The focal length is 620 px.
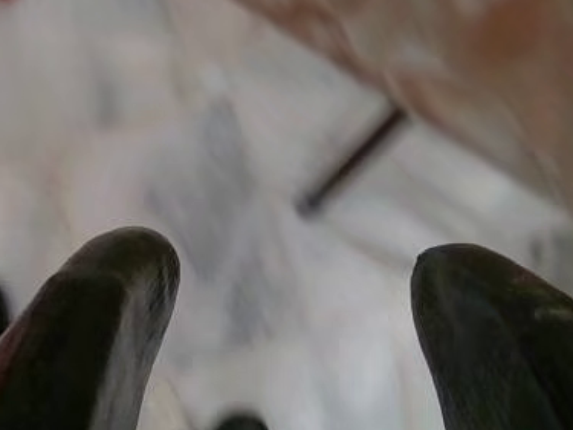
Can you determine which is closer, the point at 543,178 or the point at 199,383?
the point at 543,178

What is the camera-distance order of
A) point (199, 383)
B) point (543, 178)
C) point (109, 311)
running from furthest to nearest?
point (199, 383), point (543, 178), point (109, 311)

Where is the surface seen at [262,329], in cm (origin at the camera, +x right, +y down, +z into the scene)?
(-2.7, 12.3, 65.2)

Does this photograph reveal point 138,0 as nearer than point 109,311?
No

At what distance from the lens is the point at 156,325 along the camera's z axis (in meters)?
0.095

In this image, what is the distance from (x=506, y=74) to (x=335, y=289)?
0.360m

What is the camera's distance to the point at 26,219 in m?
0.638

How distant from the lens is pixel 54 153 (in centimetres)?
65.1

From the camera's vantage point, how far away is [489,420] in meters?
0.075

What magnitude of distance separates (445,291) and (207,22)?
0.651 metres

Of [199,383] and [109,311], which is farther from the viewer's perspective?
[199,383]

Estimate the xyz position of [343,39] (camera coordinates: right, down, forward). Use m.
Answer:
(0.037, -0.116, 0.413)

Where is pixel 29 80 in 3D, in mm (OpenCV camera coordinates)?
(-284, -148, 659)

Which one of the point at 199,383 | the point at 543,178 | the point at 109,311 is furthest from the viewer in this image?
the point at 199,383

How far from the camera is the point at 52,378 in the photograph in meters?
0.059

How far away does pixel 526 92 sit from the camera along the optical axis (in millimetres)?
359

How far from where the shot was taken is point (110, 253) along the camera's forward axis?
0.082 m

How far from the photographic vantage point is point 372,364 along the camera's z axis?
663mm

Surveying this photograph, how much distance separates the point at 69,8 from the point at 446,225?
48.6 centimetres

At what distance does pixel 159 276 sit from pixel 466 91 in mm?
334

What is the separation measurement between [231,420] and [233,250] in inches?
6.98

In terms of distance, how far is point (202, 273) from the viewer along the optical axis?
65.2cm

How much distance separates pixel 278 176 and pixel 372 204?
10.7 centimetres
